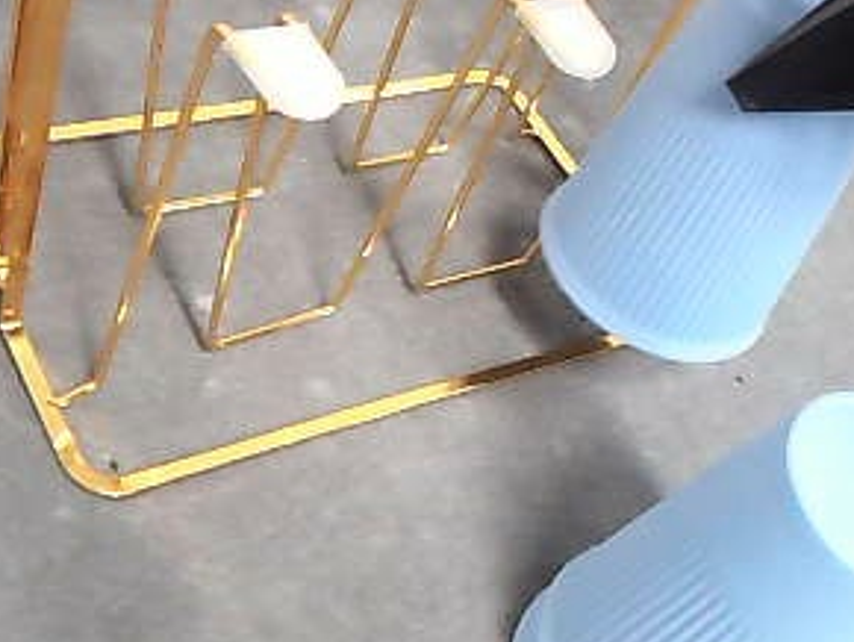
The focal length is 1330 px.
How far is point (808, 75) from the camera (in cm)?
34.0
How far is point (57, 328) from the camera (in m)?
0.394
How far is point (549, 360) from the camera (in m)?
0.461
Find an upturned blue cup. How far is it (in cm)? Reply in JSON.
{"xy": [699, 225], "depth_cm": 38.5}
